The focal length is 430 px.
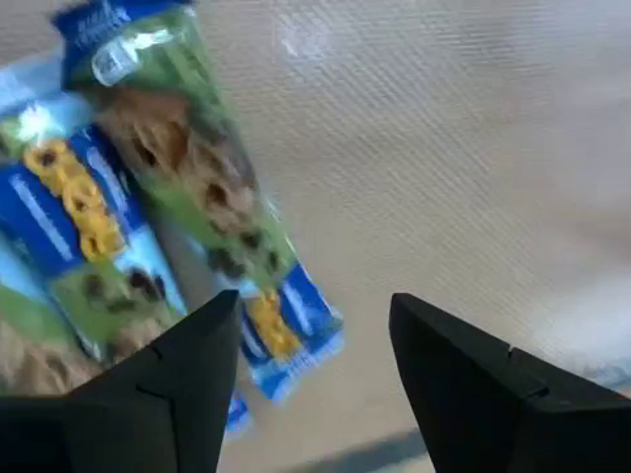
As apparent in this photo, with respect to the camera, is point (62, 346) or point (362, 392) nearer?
point (62, 346)

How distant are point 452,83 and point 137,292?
0.425ft

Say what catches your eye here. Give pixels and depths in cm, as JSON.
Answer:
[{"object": "green-wrapped bar", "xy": [281, 327], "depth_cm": 14.2}]

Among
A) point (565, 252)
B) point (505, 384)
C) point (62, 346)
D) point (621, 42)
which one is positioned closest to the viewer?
point (505, 384)

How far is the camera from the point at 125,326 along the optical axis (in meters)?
0.12

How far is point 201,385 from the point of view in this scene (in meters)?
0.07

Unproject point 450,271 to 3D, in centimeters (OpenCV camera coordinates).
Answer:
(6.1, 1.6, 19.8)

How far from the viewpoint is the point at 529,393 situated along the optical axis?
63 mm

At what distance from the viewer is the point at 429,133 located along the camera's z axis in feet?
0.53

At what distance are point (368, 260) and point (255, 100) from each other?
0.260 feet

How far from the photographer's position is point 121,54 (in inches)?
3.86

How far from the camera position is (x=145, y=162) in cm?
10.9

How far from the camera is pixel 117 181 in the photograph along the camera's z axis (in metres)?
0.11

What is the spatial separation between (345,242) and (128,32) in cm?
10.3

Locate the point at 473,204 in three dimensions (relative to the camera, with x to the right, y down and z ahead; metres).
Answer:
(0.067, -0.014, 0.186)

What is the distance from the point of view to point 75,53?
99 mm

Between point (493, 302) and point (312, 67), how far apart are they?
0.494 ft

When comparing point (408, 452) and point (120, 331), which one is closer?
point (120, 331)
